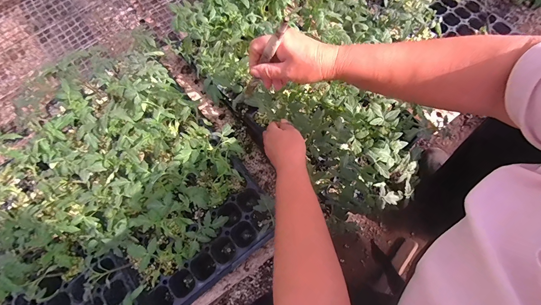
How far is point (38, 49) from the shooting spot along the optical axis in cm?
73.7

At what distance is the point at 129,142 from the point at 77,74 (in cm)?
20.2

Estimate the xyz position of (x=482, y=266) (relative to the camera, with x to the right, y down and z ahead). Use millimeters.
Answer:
(151, 81, 191)

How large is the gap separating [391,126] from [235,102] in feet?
0.87

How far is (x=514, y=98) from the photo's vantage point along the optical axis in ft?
0.84

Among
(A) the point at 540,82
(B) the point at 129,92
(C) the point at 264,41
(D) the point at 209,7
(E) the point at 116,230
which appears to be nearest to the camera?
(A) the point at 540,82

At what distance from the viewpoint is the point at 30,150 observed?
0.46 meters

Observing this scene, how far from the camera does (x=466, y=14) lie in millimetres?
618

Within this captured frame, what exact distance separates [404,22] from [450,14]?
173 mm

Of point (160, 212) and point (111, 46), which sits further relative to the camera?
point (111, 46)

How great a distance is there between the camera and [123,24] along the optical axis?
0.74 m

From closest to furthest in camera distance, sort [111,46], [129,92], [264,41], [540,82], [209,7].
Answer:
1. [540,82]
2. [264,41]
3. [129,92]
4. [209,7]
5. [111,46]

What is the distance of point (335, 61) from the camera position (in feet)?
1.05

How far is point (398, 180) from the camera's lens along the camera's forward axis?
437 millimetres

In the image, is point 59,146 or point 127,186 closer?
point 127,186

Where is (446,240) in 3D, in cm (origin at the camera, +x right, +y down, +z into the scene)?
(16.3, 8.1, 24.9)

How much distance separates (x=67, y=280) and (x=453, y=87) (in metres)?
0.61

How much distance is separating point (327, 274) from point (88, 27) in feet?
2.86

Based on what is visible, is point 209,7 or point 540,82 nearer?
point 540,82

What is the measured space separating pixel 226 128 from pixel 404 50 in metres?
0.28

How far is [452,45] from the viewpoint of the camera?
0.29 meters

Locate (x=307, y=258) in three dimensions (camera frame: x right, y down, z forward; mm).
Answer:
(37, 106, 269)

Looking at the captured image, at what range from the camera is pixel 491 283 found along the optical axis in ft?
0.59
